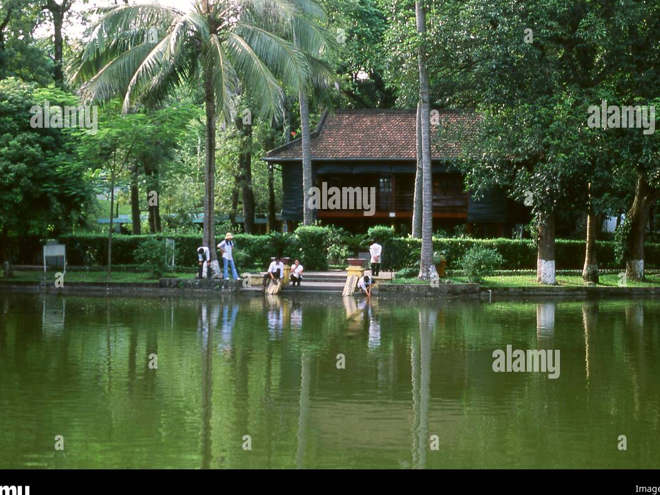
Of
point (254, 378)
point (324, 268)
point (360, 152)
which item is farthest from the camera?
point (360, 152)

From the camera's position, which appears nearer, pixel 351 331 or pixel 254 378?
pixel 254 378

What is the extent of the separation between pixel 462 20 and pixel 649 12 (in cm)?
545

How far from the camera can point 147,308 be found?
21.7m

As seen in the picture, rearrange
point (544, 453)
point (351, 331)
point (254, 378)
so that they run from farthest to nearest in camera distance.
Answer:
1. point (351, 331)
2. point (254, 378)
3. point (544, 453)

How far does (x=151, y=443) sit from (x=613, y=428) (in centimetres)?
489

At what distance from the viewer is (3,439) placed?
8.51 meters

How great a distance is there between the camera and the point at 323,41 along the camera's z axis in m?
25.3

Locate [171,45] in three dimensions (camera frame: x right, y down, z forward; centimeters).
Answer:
(-441, -564, 2350)

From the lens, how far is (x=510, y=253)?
3286 centimetres

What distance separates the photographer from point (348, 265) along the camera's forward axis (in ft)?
105

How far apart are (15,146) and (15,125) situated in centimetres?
103

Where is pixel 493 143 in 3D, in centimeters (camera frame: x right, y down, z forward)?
(511, -324, 2621)

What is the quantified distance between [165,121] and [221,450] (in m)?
23.9

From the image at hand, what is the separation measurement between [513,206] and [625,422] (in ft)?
106

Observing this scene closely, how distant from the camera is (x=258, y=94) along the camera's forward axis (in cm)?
2363

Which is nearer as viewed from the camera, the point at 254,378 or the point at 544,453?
the point at 544,453

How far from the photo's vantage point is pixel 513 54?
24.9 metres

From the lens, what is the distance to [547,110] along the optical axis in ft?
80.3

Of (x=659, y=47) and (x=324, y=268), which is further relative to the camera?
(x=324, y=268)

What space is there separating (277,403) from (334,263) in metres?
21.9

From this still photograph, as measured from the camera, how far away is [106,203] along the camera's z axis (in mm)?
64368
